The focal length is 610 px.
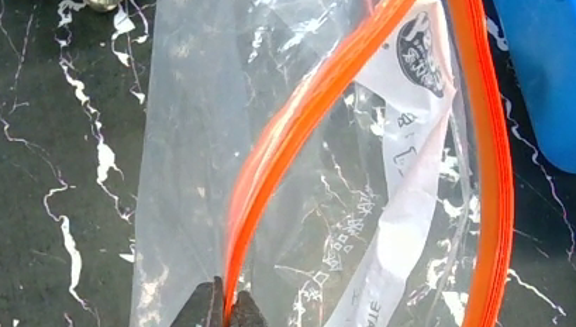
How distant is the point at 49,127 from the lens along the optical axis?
0.406 metres

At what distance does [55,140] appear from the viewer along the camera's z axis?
1.321ft

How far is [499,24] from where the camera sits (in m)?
0.475

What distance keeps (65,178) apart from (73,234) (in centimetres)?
4.0

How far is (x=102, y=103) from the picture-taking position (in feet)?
1.368

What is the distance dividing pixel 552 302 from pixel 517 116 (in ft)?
0.433

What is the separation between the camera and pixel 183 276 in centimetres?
36.2

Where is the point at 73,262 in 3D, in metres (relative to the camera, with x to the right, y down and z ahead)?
(-0.136, 0.063, 0.371)

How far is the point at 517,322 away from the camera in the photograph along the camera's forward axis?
1.277 feet

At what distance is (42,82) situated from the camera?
41.8cm

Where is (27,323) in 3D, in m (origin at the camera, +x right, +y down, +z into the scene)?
(-0.160, 0.098, 0.353)

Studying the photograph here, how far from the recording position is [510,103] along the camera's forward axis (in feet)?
1.483

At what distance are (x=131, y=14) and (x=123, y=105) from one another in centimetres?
7.4

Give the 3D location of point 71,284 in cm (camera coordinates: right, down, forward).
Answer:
(-13.6, 7.5, 36.6)

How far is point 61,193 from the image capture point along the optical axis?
38.8 cm
